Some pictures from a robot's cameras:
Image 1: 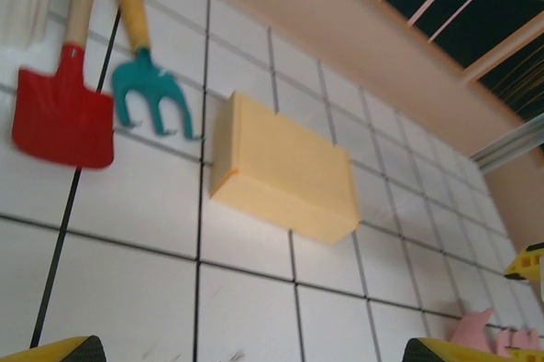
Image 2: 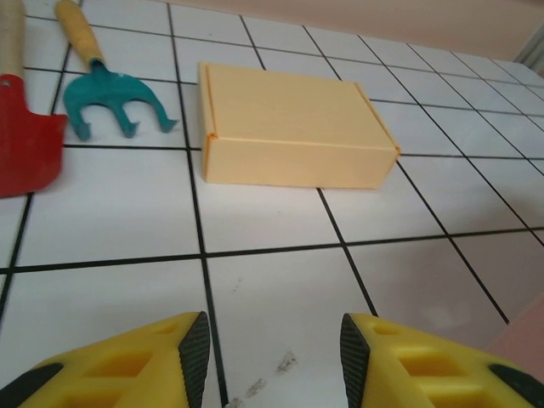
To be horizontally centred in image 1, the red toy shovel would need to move right.
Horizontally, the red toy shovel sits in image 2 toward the left.
